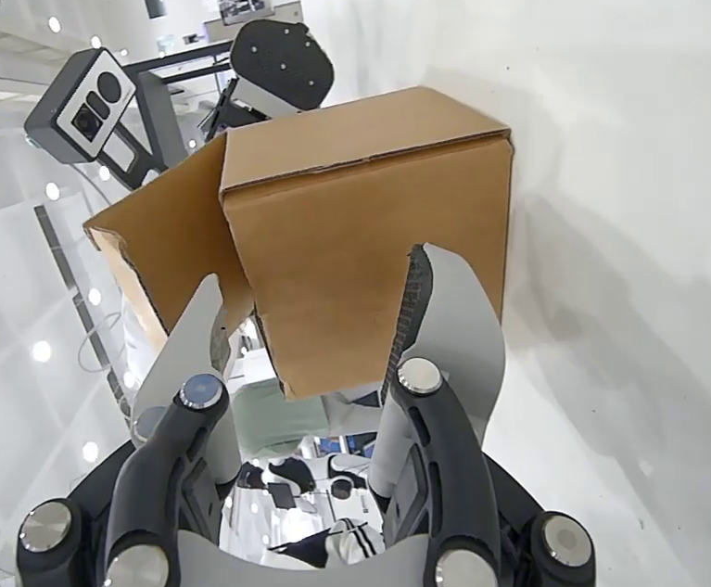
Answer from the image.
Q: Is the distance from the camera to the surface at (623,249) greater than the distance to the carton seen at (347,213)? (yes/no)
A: No.
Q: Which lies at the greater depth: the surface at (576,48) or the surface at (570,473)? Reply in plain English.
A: Checking the surface at (576,48) against the surface at (570,473), the farther from the camera turns out to be the surface at (570,473).
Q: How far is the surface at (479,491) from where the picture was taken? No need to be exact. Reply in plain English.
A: Along the camera's viewing axis, the surface at (479,491) is 0.07m out.
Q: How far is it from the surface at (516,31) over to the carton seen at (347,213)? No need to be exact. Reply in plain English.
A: distance from the surface at (516,31) to the carton seen at (347,213) is roughly 0.06m
